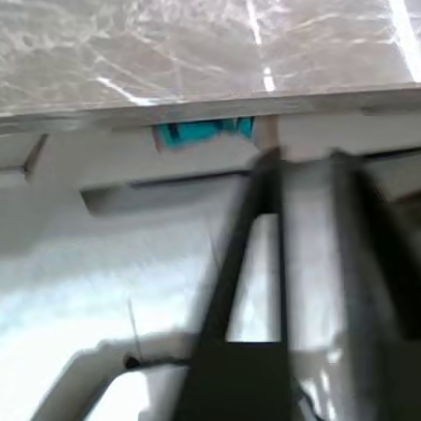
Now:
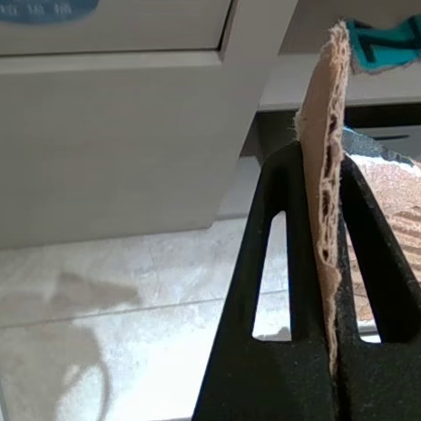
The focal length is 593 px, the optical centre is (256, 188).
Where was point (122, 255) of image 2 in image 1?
out of view
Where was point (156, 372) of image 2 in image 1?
out of view
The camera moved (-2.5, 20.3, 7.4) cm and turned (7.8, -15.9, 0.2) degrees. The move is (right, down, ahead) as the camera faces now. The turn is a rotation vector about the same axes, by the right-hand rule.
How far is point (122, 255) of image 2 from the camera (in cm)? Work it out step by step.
In image 1: out of view, so can't triangulate
Depth by eye: about 105.2 cm
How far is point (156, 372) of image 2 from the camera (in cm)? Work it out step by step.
In image 1: out of view, so can't triangulate
Depth by eye: about 101.3 cm
